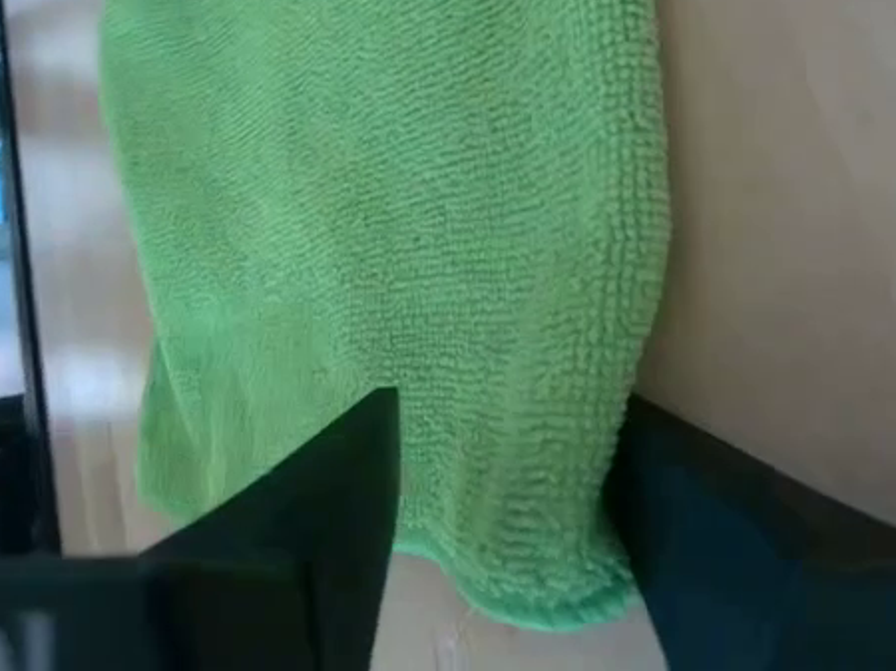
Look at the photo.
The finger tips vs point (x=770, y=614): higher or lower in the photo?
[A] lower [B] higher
[B] higher
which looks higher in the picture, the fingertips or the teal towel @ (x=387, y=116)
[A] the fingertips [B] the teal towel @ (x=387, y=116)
[B] the teal towel @ (x=387, y=116)
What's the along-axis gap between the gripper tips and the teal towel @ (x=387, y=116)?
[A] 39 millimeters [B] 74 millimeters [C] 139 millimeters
[A] 39 millimeters
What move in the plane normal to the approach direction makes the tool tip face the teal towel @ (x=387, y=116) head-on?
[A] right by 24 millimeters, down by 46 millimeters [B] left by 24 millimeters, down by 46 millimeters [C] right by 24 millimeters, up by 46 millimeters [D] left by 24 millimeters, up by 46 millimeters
[D] left by 24 millimeters, up by 46 millimeters
